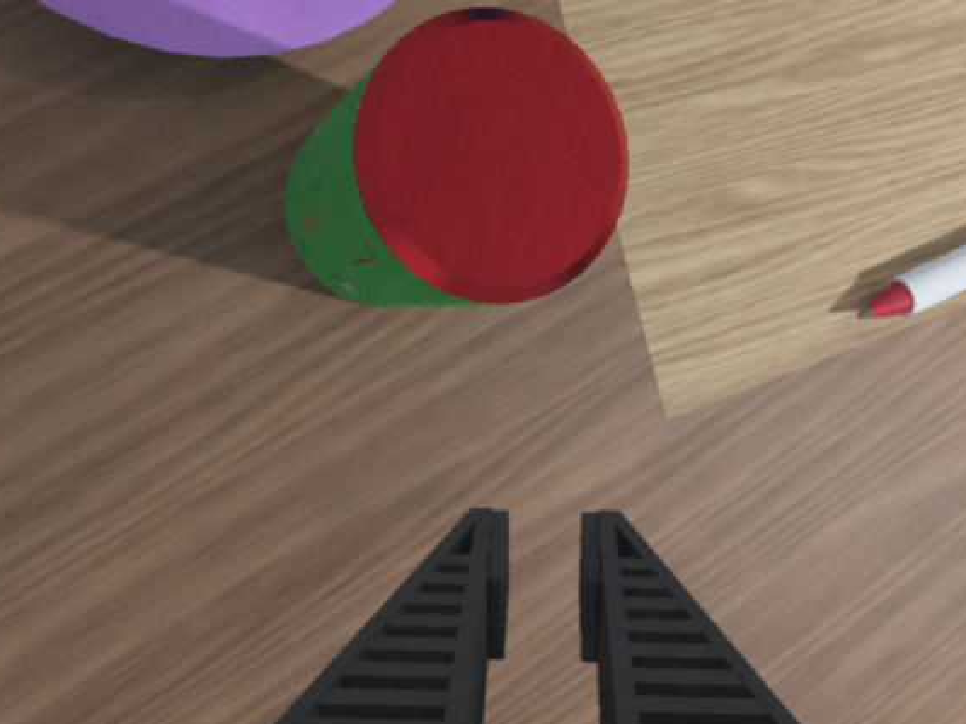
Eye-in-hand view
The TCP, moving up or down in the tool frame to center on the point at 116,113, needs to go 0.8 inches up.
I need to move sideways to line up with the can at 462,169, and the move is 0.8 inches left.
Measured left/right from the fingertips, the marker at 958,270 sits 6.6 inches right.
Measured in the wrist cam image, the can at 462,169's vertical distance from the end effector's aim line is 1.0 inches up.
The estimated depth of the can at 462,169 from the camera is 8.4 inches.
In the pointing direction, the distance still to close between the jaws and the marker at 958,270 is 11.0 inches.
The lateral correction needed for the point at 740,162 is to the right.
